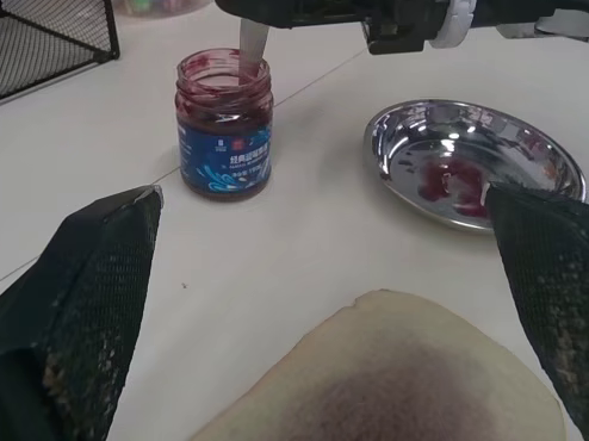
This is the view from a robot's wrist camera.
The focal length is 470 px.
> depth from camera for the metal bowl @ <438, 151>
34.3cm.
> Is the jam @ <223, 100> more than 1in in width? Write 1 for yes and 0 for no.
1
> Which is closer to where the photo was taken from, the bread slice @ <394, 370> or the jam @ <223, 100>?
The bread slice.
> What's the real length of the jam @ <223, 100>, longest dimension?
9.0cm.
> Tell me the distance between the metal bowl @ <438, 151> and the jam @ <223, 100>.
17.2cm.
